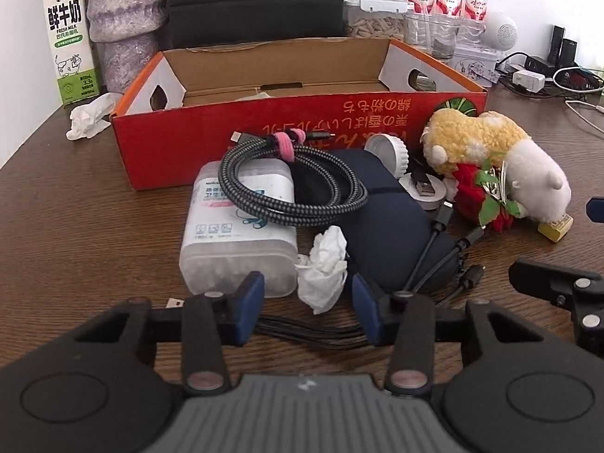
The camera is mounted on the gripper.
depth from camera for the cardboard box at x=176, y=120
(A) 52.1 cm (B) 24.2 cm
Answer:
B
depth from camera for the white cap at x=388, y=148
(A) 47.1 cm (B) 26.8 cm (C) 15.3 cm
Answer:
B
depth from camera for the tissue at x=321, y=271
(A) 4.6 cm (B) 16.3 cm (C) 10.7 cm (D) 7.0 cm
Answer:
B
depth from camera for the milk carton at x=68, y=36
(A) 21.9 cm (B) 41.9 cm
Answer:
B
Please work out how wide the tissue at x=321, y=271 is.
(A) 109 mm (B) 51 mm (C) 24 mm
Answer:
C
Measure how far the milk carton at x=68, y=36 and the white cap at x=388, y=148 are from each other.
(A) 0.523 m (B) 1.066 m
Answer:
A
